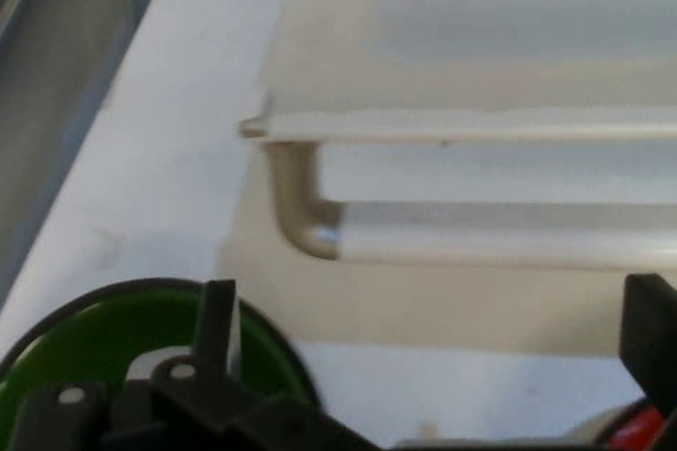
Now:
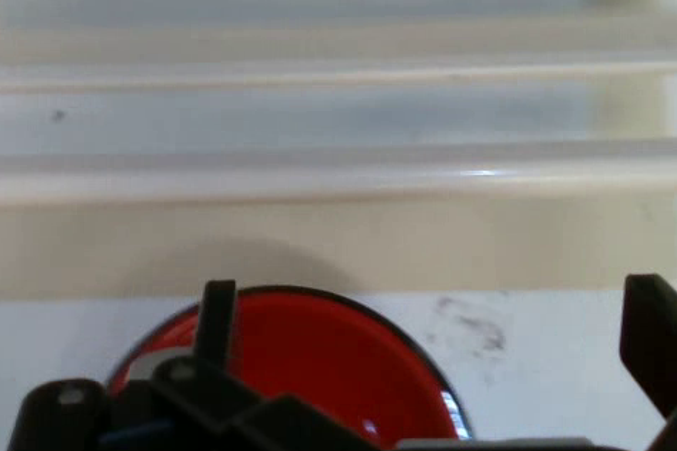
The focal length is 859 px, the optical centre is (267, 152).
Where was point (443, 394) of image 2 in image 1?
out of view
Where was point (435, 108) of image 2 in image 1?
out of view
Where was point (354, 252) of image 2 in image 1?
out of view
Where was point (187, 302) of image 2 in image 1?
[607, 364]
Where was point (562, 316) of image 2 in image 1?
out of view
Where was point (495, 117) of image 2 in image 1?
out of view
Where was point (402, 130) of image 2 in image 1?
out of view
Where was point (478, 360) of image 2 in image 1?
out of view
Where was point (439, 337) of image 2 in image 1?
out of view
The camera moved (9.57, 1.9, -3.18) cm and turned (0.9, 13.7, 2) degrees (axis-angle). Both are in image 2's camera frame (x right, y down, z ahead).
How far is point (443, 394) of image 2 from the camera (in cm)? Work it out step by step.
Match in image 1: out of view, so can't triangulate
Depth by eye ≈ 35.0 cm
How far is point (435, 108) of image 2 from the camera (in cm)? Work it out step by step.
Match in image 1: out of view, so can't triangulate
Depth by eye ≈ 45.0 cm
